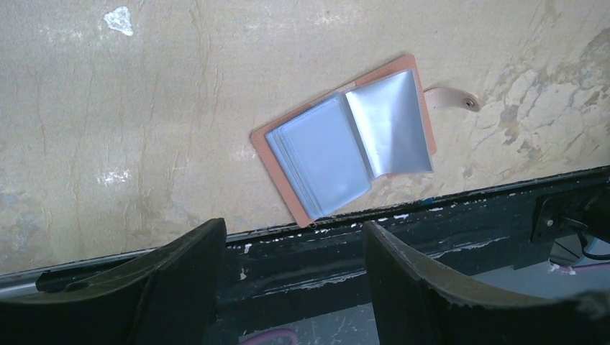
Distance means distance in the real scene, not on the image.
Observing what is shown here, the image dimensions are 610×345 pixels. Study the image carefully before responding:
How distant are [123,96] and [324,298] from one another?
10.78 inches

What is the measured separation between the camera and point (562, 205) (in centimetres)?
40.7

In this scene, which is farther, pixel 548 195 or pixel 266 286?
pixel 548 195

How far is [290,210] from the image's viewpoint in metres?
0.292

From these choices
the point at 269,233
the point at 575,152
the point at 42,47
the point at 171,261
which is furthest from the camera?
the point at 575,152

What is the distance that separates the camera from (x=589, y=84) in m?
0.358

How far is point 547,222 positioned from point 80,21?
1.768 ft

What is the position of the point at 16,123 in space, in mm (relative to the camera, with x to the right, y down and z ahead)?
(-199, -35, 207)

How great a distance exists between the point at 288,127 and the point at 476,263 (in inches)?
12.48

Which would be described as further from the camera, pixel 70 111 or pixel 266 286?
pixel 266 286

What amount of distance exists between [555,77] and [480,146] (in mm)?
112

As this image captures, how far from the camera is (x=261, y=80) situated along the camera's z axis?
246mm

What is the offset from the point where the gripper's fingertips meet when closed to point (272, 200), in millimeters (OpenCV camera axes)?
(-27, 0, 140)

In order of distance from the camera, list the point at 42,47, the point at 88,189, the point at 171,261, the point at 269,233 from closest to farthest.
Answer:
the point at 171,261
the point at 42,47
the point at 88,189
the point at 269,233

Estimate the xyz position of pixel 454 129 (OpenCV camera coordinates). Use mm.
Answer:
(152, -48, 323)

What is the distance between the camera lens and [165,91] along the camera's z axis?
228 millimetres

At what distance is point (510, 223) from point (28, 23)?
50.9 cm

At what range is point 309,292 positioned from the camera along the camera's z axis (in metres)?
0.333

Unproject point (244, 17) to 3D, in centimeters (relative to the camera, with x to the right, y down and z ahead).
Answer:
(-4.8, -11.6, 22.6)

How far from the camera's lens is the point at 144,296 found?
7.4 centimetres

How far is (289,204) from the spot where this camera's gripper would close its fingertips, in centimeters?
14.1

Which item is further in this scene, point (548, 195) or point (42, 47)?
point (548, 195)

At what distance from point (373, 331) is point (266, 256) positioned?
0.624ft

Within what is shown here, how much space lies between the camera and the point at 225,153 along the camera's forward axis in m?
0.259

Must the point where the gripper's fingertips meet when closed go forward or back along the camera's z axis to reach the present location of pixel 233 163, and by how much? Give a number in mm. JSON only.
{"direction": "forward", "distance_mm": 116}

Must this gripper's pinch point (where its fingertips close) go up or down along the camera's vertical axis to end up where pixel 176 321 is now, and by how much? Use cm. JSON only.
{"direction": "down", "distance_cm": 2.0}

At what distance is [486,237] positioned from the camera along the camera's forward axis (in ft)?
1.286
